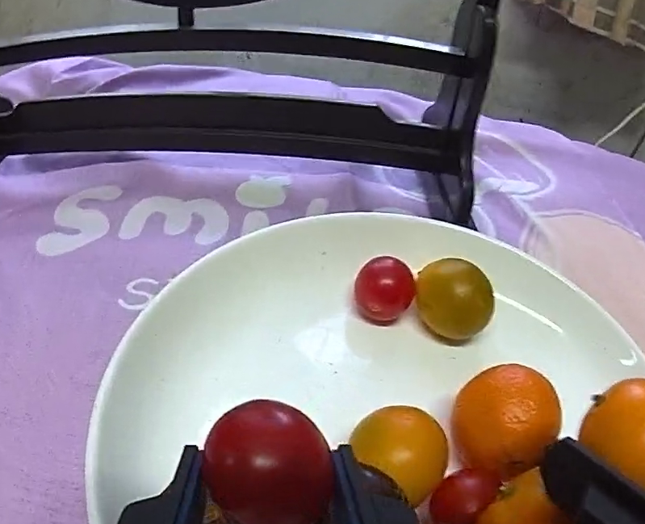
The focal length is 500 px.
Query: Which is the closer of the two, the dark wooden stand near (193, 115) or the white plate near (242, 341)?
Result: white plate
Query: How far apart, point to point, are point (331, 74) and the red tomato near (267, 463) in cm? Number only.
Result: 91.2
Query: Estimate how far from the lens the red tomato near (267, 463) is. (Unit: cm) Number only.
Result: 9.8
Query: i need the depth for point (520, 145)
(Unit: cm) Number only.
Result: 40.9
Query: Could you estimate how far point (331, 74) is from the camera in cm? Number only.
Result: 91.4
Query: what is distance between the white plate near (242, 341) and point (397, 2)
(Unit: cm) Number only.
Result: 81.0
